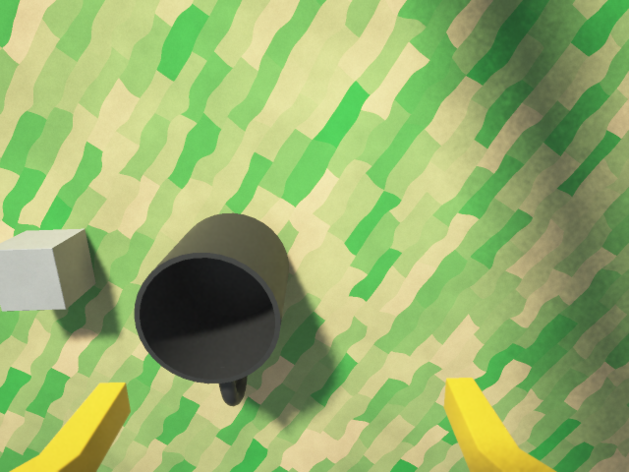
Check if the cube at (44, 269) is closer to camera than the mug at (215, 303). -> yep
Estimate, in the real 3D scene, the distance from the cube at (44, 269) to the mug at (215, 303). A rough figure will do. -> about 11 centimeters
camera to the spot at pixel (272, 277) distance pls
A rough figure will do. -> about 26 centimeters
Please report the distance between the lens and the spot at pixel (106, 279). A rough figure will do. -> about 34 centimeters
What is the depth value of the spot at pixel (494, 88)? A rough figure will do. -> about 29 centimeters
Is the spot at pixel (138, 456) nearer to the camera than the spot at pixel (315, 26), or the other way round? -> the spot at pixel (315, 26)
